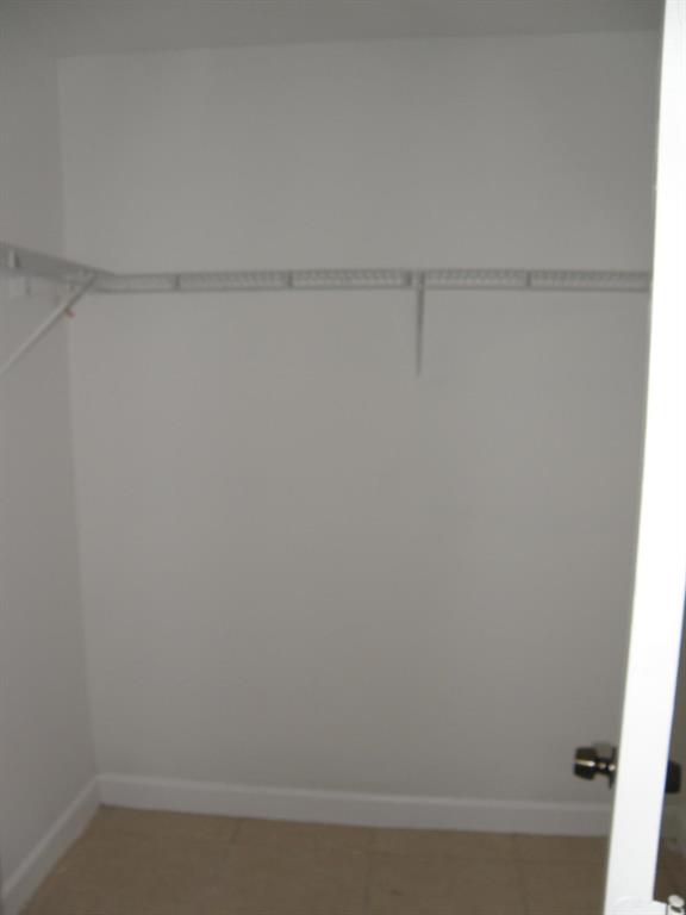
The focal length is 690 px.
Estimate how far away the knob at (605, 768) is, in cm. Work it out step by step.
Endpoints: (573, 757), (681, 783)
True size ≈ 17.4 cm
Size in pixels = √((681 − 573)² + (783 − 757)²) = 111 px
Distance = focal length × true size / size in pixels = 690 × 17.4 / 111 = 108.2 cm
